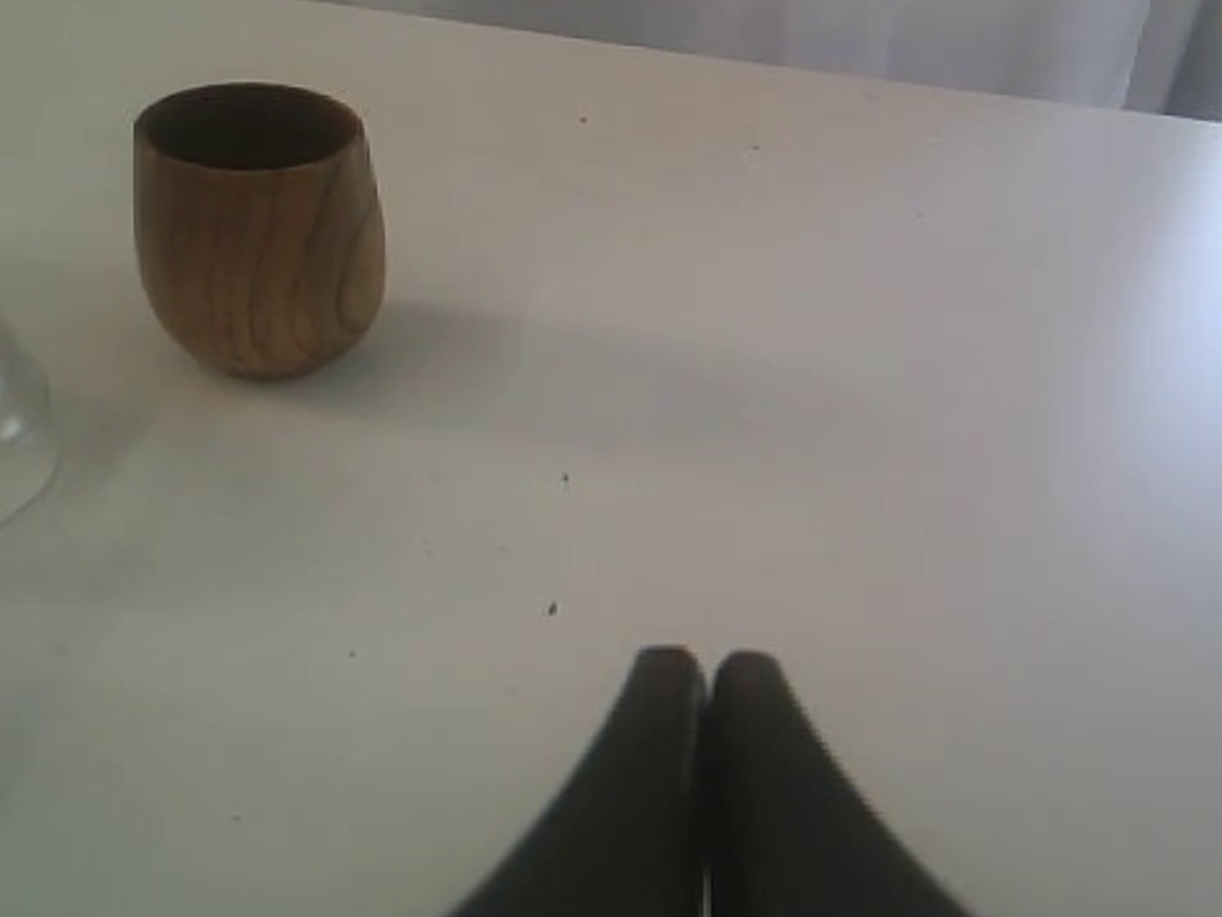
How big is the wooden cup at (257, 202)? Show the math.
Real size ≈ 9.7 cm
Opposite edges: (250, 82), (269, 379)
Size in the image = √((269 - 250)² + (379 - 82)²) = 298 px
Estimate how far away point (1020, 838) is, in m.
0.31
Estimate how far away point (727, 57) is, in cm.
77.0
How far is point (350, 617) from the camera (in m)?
0.34
